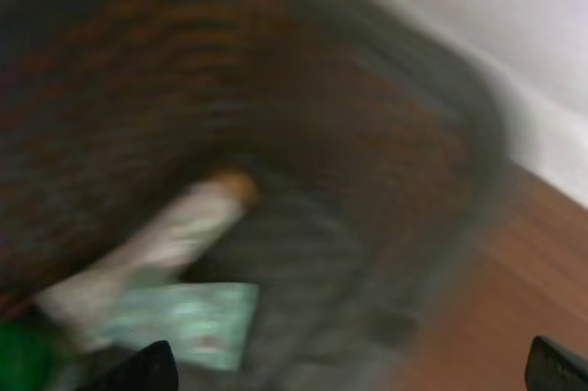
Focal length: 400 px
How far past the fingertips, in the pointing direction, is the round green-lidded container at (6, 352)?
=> 15.1 centimeters
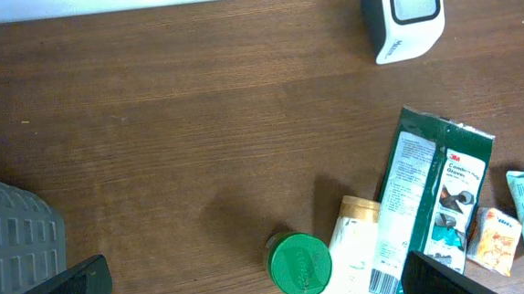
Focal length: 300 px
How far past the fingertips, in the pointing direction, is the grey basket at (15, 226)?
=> 13.7 centimeters
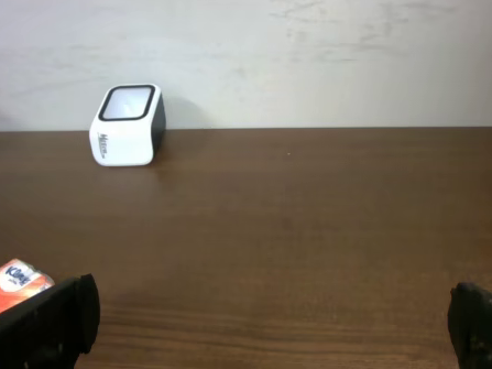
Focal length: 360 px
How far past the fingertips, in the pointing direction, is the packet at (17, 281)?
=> 16.5 centimeters
